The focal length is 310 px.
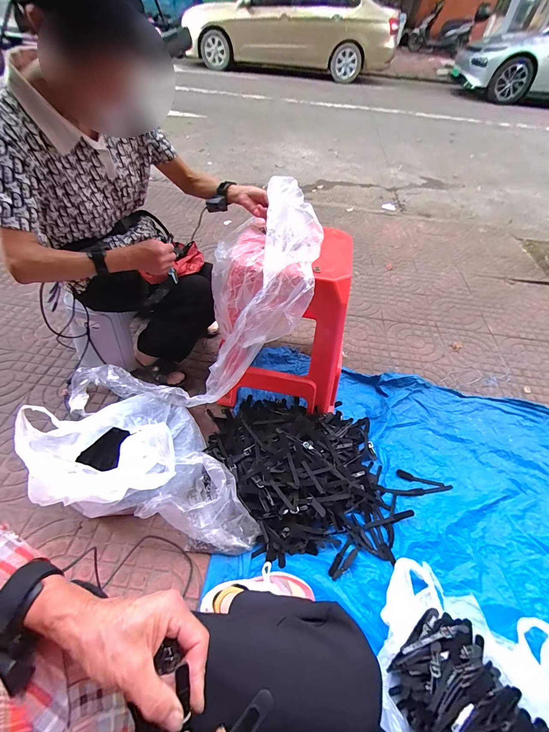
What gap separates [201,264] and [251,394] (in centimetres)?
44.0

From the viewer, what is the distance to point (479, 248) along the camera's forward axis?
204.8 centimetres

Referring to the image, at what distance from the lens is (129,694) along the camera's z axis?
8.98 inches

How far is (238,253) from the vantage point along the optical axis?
0.77 m

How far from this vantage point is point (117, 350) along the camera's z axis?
105.6 centimetres

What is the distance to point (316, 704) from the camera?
313 mm

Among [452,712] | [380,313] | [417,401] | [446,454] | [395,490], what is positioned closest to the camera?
[452,712]

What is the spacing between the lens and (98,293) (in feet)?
2.95

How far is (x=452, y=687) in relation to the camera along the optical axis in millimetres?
567

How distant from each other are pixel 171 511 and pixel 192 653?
1.704 ft

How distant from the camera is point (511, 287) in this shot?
172.9 centimetres

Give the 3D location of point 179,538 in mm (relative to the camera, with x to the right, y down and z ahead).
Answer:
(-238, 431, 775)

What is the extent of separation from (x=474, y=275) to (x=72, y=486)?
2106 mm

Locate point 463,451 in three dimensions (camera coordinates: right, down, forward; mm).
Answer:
(612, 277, 1005)

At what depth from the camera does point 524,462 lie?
3.254 feet

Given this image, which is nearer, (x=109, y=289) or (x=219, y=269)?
(x=219, y=269)

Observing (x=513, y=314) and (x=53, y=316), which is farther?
(x=513, y=314)

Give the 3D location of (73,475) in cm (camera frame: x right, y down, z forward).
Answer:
(-41.2, 22.6, 63.7)

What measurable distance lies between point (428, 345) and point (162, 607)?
136.6cm

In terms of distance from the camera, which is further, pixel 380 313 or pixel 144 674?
pixel 380 313

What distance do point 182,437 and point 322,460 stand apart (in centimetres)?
39.1

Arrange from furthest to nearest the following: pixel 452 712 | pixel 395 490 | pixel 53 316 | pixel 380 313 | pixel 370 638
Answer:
pixel 380 313, pixel 53 316, pixel 395 490, pixel 370 638, pixel 452 712

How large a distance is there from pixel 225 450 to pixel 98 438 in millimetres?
334
